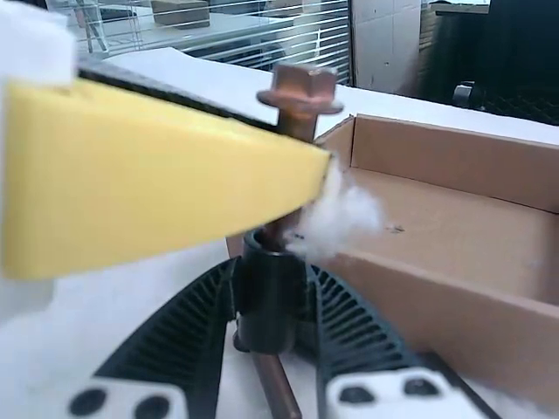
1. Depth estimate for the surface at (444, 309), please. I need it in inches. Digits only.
5.8
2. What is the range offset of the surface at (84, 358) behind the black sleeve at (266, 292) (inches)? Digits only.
2.1
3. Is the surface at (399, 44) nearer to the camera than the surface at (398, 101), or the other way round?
surface at (398, 101)
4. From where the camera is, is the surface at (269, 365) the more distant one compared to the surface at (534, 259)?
nope
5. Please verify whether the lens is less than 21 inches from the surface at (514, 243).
yep
